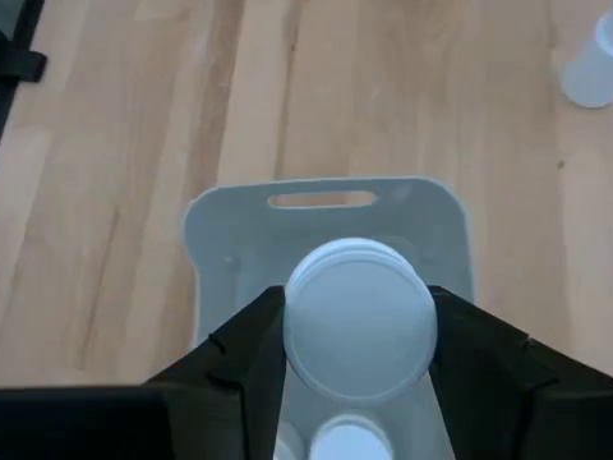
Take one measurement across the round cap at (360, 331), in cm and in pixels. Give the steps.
Physical span ≈ 3.6 cm
Edges: (360, 239), (360, 405)
Span in the image = 405 − 239 = 166 px
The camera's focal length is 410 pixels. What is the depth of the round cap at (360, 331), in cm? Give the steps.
Depth = focal length × physical span ÷ span in the image = 410 × 3.6 ÷ 166 = 8.9 cm
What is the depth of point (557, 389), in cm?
5.7
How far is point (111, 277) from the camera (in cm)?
28.3
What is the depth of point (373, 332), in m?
0.089
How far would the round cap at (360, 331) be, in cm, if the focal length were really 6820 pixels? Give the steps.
Depth = focal length × physical span ÷ span in the image = 6820 × 3.6 ÷ 166 = 147.9 cm
